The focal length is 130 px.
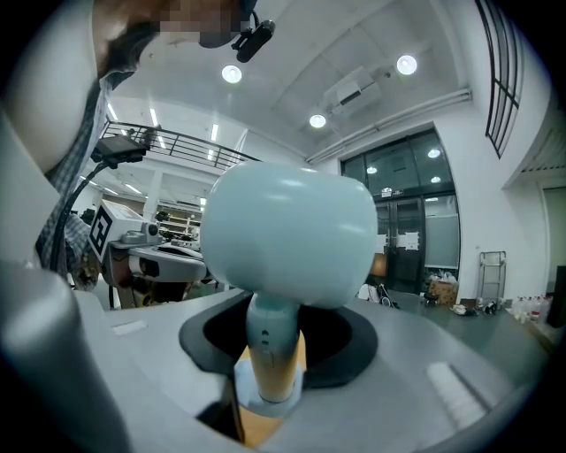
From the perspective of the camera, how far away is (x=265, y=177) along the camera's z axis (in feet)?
0.238

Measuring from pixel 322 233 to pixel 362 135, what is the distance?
398.1cm

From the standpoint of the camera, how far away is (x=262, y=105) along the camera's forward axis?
282.5 centimetres

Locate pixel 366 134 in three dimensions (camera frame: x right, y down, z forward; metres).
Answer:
(2.067, -2.240, 2.656)

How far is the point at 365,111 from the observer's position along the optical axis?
7.910 ft

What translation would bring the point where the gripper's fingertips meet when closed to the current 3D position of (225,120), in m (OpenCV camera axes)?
(-1.502, -2.768, 2.712)

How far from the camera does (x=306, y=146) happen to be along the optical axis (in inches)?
157.39

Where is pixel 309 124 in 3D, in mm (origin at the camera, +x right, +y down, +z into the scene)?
(783, -2997, 3413)

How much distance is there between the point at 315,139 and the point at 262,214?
4995mm

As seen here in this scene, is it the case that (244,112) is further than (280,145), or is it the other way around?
(280,145)

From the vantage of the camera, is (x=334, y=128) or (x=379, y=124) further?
(x=334, y=128)

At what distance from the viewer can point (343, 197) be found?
7.2 cm

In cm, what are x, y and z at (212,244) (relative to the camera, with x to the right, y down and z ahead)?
(-4.3, 1.2, 7.4)

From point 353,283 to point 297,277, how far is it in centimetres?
3.4

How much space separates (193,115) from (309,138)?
3.684 metres

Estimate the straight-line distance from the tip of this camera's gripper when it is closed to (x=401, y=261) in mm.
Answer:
3303

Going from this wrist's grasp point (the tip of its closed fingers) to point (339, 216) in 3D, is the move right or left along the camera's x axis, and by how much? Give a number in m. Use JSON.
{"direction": "right", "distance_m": 0.037}

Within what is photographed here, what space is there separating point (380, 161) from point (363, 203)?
12.930 ft

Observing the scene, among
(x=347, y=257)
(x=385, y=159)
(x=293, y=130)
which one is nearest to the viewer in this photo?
(x=347, y=257)

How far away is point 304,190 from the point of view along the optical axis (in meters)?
0.071

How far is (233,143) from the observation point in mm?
4239

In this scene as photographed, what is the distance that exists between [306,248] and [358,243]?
0.030m

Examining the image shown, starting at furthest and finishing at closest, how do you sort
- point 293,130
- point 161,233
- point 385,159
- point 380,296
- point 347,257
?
point 293,130
point 385,159
point 161,233
point 380,296
point 347,257

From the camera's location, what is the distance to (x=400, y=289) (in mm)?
2084

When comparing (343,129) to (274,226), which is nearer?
(274,226)

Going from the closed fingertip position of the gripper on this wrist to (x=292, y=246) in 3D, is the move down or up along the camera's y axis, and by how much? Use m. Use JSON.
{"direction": "up", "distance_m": 0.042}

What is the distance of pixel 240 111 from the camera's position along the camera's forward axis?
2794 mm
